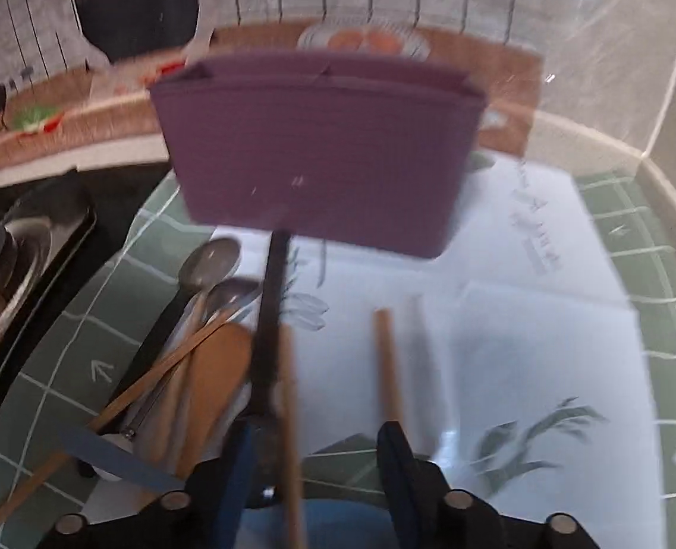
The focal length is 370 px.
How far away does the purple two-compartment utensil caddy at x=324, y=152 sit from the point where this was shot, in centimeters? 18.9 centimeters.
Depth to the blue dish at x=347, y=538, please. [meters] 0.113 meters.
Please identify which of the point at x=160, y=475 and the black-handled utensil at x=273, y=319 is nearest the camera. The point at x=160, y=475.
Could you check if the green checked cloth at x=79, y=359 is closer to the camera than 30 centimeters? Yes.
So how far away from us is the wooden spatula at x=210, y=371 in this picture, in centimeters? 16.4 centimeters.
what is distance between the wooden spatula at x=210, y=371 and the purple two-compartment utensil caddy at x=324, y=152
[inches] 5.0 inches.
